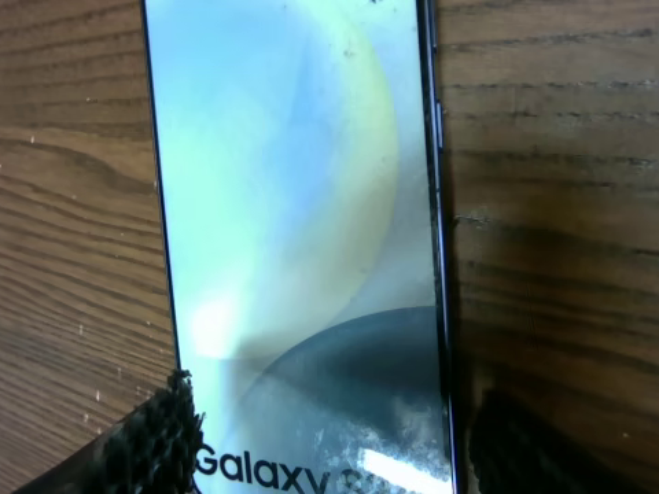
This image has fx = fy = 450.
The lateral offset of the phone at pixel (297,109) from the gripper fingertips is 1 cm to the left.
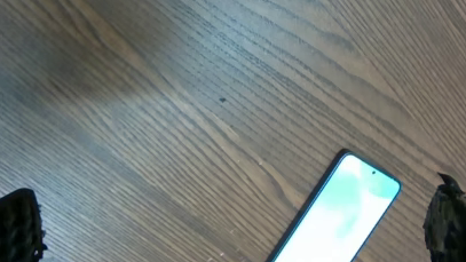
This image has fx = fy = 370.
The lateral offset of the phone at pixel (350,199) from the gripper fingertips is 12 cm to the right.
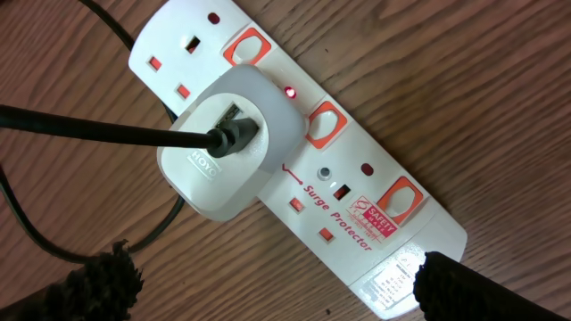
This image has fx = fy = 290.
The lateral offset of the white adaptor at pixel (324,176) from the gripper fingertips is 2 cm to the right.
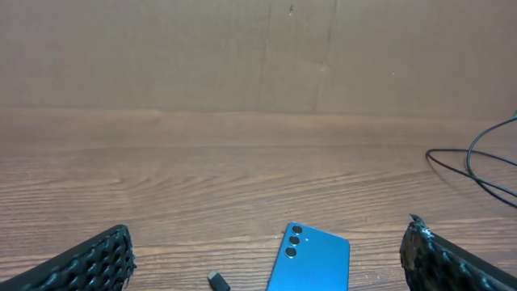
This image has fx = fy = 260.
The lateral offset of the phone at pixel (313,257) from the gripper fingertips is 6 cm to the right.
